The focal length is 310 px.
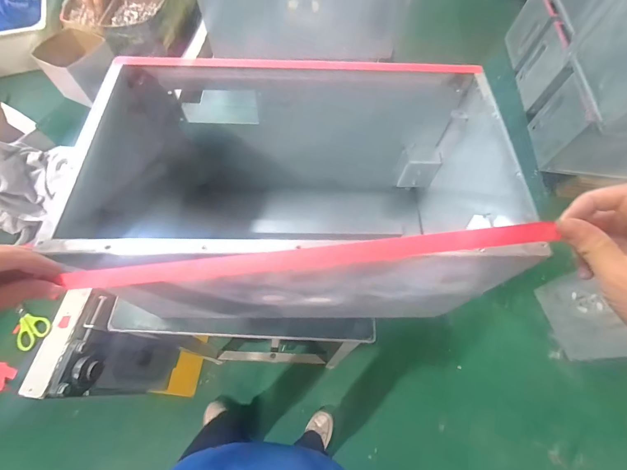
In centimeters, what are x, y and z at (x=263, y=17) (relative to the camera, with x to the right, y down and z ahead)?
(-13.3, -57.8, 82.6)

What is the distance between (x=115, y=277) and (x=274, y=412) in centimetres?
109.2

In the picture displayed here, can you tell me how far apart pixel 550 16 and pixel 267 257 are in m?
2.133

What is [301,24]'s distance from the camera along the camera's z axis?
843 millimetres

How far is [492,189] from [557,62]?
1.590m

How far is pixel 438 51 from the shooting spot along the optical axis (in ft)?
7.265

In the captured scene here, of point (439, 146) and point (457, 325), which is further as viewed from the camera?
point (457, 325)

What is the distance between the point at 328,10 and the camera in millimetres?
822

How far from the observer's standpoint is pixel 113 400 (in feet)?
2.294

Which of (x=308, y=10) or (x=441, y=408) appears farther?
(x=441, y=408)

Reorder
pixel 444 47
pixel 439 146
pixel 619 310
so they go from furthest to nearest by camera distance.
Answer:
pixel 444 47
pixel 439 146
pixel 619 310

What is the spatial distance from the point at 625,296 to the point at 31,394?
768 mm

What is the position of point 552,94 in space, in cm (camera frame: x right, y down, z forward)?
(112.8, -66.2, 146.7)

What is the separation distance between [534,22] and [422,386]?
77.92 inches

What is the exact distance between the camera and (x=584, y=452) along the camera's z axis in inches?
42.00

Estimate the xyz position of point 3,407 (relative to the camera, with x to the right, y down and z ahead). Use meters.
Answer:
(-0.493, 0.274, 0.494)

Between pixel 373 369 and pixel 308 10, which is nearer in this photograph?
pixel 308 10

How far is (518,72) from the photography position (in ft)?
5.804

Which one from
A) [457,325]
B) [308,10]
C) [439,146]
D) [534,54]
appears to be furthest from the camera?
[534,54]

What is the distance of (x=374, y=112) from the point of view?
1.960 ft

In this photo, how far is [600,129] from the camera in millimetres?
1237

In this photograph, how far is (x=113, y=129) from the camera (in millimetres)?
432

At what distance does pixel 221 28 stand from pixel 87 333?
79.6cm
